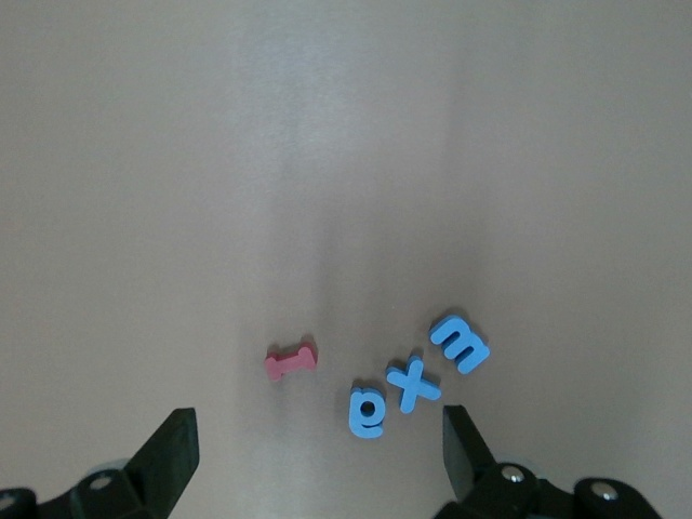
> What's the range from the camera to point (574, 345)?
~10.9 in
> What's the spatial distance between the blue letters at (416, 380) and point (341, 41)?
~8.4 in
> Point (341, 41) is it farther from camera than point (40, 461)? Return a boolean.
false
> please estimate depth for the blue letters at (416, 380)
~10.8 in
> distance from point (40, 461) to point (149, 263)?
~6.6 in
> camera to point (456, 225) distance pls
~10.3 in
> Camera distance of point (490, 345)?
~10.9 in
